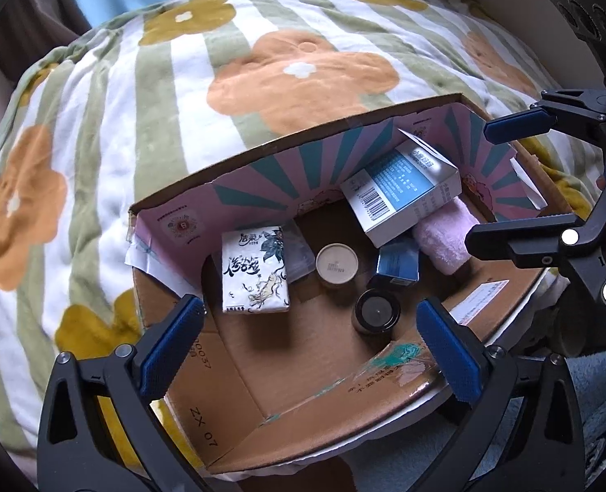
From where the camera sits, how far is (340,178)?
0.220 metres

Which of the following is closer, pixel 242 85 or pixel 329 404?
pixel 329 404

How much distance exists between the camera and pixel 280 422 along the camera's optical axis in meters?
0.153

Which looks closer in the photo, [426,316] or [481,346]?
[481,346]

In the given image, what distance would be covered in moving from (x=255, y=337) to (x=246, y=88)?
1.076 feet

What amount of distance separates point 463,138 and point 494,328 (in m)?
0.202

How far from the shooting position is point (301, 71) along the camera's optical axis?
0.319m

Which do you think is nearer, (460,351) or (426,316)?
(460,351)

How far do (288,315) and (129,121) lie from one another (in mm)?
367

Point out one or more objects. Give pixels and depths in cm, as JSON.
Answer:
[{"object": "beige round jar", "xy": [337, 263], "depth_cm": 21.4}, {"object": "open cardboard box", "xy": [270, 394], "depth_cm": 19.4}, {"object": "small dark blue box", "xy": [396, 262], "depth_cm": 19.7}, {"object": "pink fluffy cloth", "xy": [446, 237], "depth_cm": 17.7}, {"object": "striped flowered blanket", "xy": [187, 98], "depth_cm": 30.9}, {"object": "blue-and-white carton", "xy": [401, 191], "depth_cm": 18.4}]

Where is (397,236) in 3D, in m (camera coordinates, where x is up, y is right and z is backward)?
(0.008, 0.080, -0.203)

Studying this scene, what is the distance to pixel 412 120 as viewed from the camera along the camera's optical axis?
193 millimetres

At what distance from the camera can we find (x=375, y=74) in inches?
12.42

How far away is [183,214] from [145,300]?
7.3 centimetres

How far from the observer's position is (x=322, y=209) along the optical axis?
0.247 metres

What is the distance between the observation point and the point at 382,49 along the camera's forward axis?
0.338 metres

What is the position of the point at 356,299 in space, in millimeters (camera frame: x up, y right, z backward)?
(-49, 47, -221)

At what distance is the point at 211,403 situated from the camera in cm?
13.4
